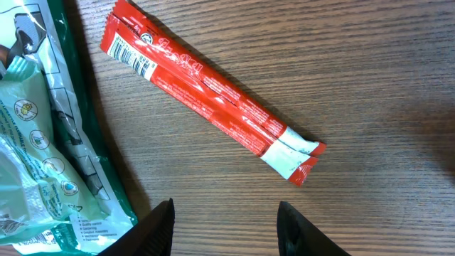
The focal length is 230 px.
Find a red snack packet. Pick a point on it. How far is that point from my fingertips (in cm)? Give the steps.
Where the fingertips would meet: pixel (224, 212), depth: about 9.5 cm
Red snack packet: pixel (124, 45), depth: about 13.5 cm
Forward = object depth - fingertip depth = 13.5 - 9.5 = 4.0 cm
Right of the fingertips: about -5.9 cm
Down from the fingertips: about -8.3 cm
Distance = sqrt(forward^2 + right^2 + down^2) = sqrt(4.0^2 + (-5.9)^2 + (-8.3)^2) = 10.9 cm
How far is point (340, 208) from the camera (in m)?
0.161
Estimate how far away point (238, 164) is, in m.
0.162
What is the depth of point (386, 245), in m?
0.166
